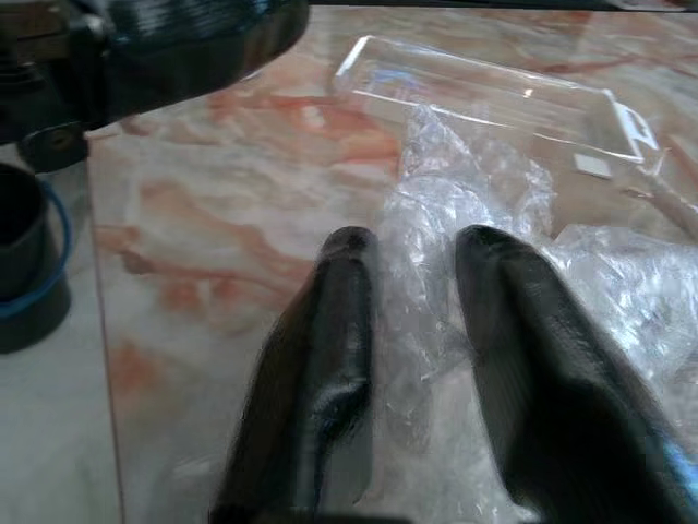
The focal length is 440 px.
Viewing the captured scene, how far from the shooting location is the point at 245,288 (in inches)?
6.18

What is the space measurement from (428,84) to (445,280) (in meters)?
0.241

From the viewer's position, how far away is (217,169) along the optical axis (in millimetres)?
205

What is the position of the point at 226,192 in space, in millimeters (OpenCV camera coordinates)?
(-53, -28, 194)

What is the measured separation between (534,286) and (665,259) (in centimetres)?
6.2

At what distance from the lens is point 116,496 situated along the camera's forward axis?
10.6 centimetres

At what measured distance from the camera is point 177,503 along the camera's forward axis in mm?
106

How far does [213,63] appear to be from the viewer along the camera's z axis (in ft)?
0.300

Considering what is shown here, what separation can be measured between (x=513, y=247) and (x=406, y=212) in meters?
0.032

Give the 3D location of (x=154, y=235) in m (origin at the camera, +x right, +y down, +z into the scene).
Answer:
(-0.074, -0.008, 0.171)

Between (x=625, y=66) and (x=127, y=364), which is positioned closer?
(x=127, y=364)

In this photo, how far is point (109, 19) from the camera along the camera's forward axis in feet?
0.251

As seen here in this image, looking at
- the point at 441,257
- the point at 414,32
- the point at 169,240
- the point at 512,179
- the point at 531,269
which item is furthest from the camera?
the point at 414,32

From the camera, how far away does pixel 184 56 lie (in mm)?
86

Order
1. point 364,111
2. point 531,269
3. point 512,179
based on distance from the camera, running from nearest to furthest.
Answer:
point 531,269 → point 512,179 → point 364,111

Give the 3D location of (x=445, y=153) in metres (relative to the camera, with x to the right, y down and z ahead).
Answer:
(0.030, -0.030, 0.131)

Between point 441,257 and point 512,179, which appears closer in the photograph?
point 441,257

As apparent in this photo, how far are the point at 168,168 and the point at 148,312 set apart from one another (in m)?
0.083

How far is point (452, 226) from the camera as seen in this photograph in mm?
102

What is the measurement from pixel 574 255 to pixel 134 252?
0.479 ft

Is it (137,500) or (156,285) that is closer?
(137,500)

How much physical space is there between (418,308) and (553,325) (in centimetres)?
3.3

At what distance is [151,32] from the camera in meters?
0.081
